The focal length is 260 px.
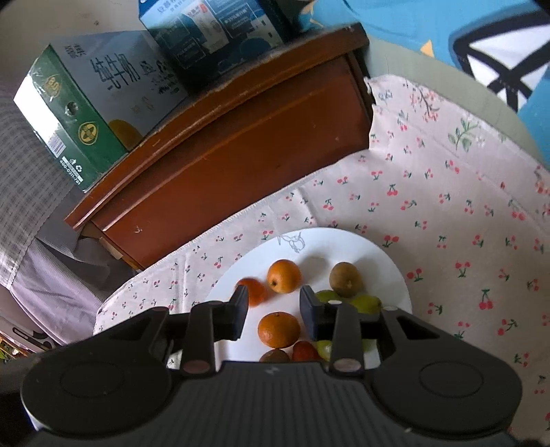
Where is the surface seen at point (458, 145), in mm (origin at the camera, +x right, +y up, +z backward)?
(155, 72, -163)

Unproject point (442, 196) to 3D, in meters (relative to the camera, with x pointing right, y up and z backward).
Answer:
(0.167, 0.034, -0.210)

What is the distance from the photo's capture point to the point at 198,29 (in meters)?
0.359

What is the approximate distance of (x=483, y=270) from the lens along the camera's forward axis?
151mm

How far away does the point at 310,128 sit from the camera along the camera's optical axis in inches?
11.74

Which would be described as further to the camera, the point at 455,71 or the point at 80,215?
the point at 80,215

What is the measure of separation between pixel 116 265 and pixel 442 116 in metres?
0.687

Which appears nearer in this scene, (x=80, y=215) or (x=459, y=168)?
(x=459, y=168)

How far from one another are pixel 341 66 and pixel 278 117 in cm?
10.1

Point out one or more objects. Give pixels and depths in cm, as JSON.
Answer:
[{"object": "green carton", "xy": [79, 113], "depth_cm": 21.8}, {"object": "white plate", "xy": [347, 242], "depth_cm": 22.6}, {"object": "brown wooden cabinet", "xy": [240, 137], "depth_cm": 29.1}, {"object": "blue carton", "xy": [213, 31], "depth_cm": 35.9}, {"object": "brown kiwi", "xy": [345, 279], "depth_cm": 18.8}]

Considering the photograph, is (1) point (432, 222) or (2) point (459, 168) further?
(1) point (432, 222)

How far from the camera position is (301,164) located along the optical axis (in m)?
0.330

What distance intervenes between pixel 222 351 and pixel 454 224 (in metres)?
0.247

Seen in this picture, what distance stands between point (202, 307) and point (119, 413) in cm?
5.6

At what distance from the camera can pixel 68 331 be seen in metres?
0.482

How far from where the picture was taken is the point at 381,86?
0.761 feet

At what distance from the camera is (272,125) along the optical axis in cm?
28.8

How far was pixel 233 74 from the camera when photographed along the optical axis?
0.286 metres
